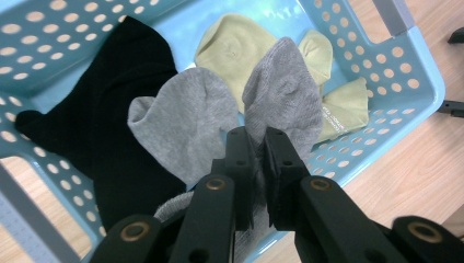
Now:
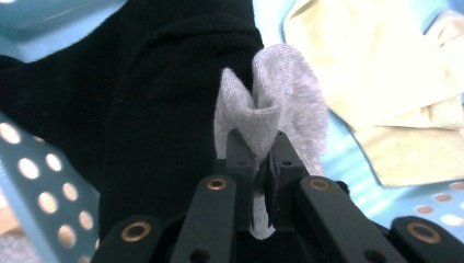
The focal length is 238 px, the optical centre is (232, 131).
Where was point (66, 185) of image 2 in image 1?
[73, 176]
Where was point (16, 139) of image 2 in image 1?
[43, 154]
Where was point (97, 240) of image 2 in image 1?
[96, 205]
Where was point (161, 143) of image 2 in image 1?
[125, 145]
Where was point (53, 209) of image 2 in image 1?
[68, 188]
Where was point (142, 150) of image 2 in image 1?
[114, 151]
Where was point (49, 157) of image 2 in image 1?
[61, 162]
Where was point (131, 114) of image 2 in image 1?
[104, 131]
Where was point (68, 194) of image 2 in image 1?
[75, 181]
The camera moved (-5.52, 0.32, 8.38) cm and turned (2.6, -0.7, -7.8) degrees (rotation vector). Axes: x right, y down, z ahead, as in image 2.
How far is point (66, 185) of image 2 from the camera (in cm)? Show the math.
Match in image 1: (73, 176)
Lens distortion: small
With the camera's turn undone = (73, 176) rotated by (-2.6, 0.7, 7.8) degrees = (71, 165)
Shift in y = 165 - 185 = -20 px
Pixels from centre = 165 - 131 = 34 px
Depth = (focal length * move down - pixels from centre * move ahead) / shift = (238 * 0.32 - 34 * 8.38) / (-20) = (76.16 - 284.92) / (-20) = -208.76 / (-20) = 10.4 cm
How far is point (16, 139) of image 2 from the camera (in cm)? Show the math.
Match in image 1: (43, 154)
Lens distortion: small
With the camera's turn undone = (43, 154) rotated by (-2.6, 0.7, 7.8) degrees = (45, 139)
Shift in x = 45 - 16 = 29 px
Pixels from centre = 45 - 232 = -187 px
Depth = (focal length * move right - pixels from centre * move ahead) / shift = (238 * (-5.52) - (-187) * 8.38) / 29 = (-1313.76 - (-1567.06)) / 29 = 253.3 / 29 = 8.7 cm
